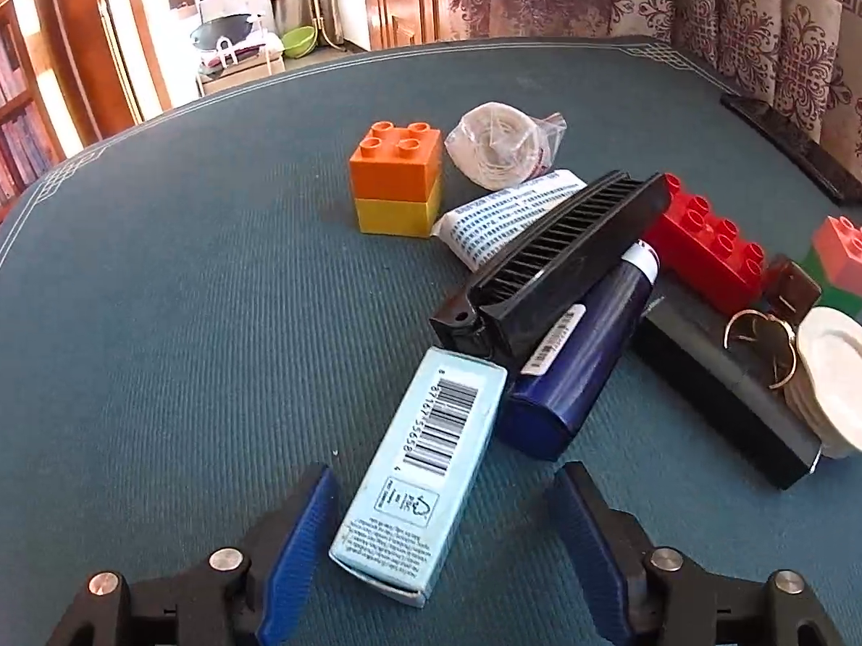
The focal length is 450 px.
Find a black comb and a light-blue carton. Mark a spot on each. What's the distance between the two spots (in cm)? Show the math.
Black comb: at (551, 266), depth ≈ 12.2 cm
Light-blue carton: at (421, 476), depth ≈ 10.4 cm
Difference in the image plane ≈ 6.5 cm
Depth difference = 12.2 − 10.4 = 1.8 cm
Distance = √(difference in the image plane² + depth difference²) = √(6.5² + 1.8²) = 6.7 cm
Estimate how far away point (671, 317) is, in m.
0.140
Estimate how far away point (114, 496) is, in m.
0.122
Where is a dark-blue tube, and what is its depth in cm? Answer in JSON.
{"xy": [576, 374], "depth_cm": 11.9}
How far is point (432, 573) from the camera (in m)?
0.094
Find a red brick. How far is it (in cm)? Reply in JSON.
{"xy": [710, 244], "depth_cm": 15.2}
